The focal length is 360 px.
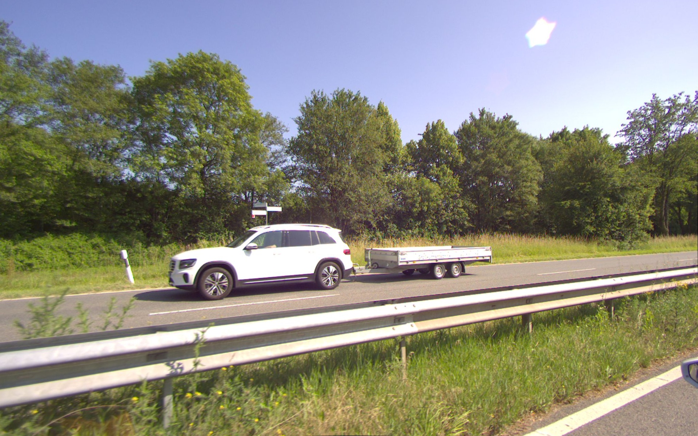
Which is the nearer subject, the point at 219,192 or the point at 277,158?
the point at 219,192

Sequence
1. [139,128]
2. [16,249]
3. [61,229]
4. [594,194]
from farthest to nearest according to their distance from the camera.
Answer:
[594,194]
[139,128]
[61,229]
[16,249]

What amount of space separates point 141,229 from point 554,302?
24076 mm

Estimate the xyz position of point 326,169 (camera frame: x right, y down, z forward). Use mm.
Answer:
(-1897, -3727, 27185)

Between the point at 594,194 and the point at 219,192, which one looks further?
the point at 594,194

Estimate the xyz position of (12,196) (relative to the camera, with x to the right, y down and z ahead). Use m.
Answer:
(-16.32, -1.12, 17.22)

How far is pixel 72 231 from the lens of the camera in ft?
65.5

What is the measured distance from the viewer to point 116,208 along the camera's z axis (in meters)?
20.9

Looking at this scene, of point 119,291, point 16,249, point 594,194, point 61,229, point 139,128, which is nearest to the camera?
point 119,291

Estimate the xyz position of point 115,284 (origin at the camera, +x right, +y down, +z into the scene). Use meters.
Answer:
(-6.41, 1.66, 9.70)

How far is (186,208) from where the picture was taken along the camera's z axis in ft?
74.2

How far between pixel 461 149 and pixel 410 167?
5.71 metres

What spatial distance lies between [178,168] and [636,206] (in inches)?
1397

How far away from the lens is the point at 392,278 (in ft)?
37.0

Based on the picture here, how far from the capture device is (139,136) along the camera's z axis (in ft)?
76.6

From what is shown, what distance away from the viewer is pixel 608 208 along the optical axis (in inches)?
1090

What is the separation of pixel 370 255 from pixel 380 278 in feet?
5.45

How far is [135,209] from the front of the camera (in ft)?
70.0

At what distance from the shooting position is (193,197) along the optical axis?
932 inches

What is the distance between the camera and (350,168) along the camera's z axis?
26297mm

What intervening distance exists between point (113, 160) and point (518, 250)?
24087 millimetres

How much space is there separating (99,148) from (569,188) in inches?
1303
